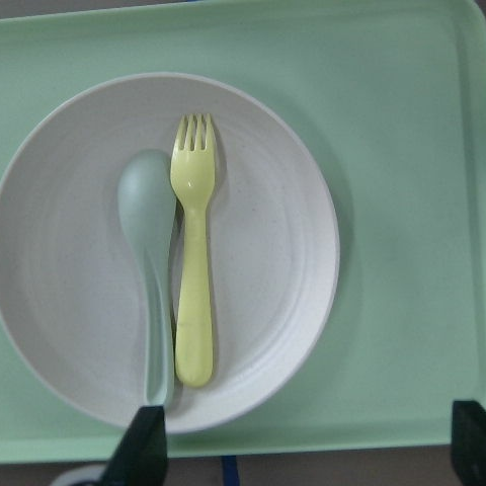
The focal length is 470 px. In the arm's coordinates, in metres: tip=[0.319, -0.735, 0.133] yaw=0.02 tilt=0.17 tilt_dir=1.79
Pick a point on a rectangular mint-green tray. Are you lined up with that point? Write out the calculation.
Rectangular mint-green tray: pixel (382, 83)
Spot straight below the gripper: (300, 360)
Error right in the picture ≈ 0.054 m
Error up in the picture ≈ 0.161 m
Picture right, in the arm's axes = (cos(yaw), sin(yaw)) = (cos(0.02), sin(0.02)) = (1.000, 0.020)
Picture up, in the arm's axes = (-sin(yaw), cos(yaw)) = (-0.020, 1.000)
Move = error right · picture right + error up · picture up = 0.054 · (1.000, 0.020) + 0.161 · (-0.020, 1.000) = (0.051, 0.162) m
Target = tip + move = (0.319, -0.735) + (0.051, 0.162) = (0.370, -0.573) m
Distance to move = √(0.051² + 0.162²) = 0.170 m
Lined up (within 0.02 m)? 0.170 ≥ 0.02, so no
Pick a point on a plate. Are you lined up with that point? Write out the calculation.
Plate: pixel (67, 284)
Spot straight below the gripper: (300, 360)
Error right in the picture ≈ -0.140 m
Error up in the picture ≈ 0.045 m
Picture right, in the arm's axes = (cos(yaw), sin(yaw)) = (cos(0.02), sin(0.02)) = (1.000, 0.020)
Picture up, in the arm's axes = (-sin(yaw), cos(yaw)) = (-0.020, 1.000)
Move = error right · picture right + error up · picture up = -0.140 · (1.000, 0.020) + 0.045 · (-0.020, 1.000) = (-0.141, 0.042) m
Target = tip + move = (0.319, -0.735) + (-0.141, 0.042) = (0.178, -0.693) m
Distance to move = √((-0.141)² + 0.042²) = 0.147 m
Lined up (within 0.02 m)? 0.147 ≥ 0.02, so no
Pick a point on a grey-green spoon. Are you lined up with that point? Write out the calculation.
Grey-green spoon: pixel (145, 192)
Spot straight below the gripper: (300, 360)
Error right in the picture ≈ -0.086 m
Error up in the picture ≈ 0.096 m
Picture right, in the arm's axes = (cos(yaw), sin(yaw)) = (cos(0.02), sin(0.02)) = (1.000, 0.020)
Picture up, in the arm's axes = (-sin(yaw), cos(yaw)) = (-0.020, 1.000)
Move = error right · picture right + error up · picture up = -0.086 · (1.000, 0.020) + 0.096 · (-0.020, 1.000) = (-0.088, 0.094) m
Target = tip + move = (0.319, -0.735) + (-0.088, 0.094) = (0.231, -0.641) m
Distance to move = √((-0.088)² + 0.094²) = 0.129 m
Lined up (within 0.02 m)? 0.129 ≥ 0.02, so no
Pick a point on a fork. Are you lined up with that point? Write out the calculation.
Fork: pixel (192, 157)
Spot straight below the gripper: (300, 360)
Error right in the picture ≈ -0.059 m
Error up in the picture ≈ 0.116 m
Picture right, in the arm's axes = (cos(yaw), sin(yaw)) = (cos(0.02), sin(0.02)) = (1.000, 0.020)
Picture up, in the arm's axes = (-sin(yaw), cos(yaw)) = (-0.020, 1.000)
Move = error right · picture right + error up · picture up = -0.059 · (1.000, 0.020) + 0.116 · (-0.020, 1.000) = (-0.061, 0.115) m
Target = tip + move = (0.319, -0.735) + (-0.061, 0.115) = (0.258, -0.620) m
Distance to move = √((-0.061)² + 0.115²) = 0.130 m
Lined up (within 0.02 m)? 0.130 ≥ 0.02, so no
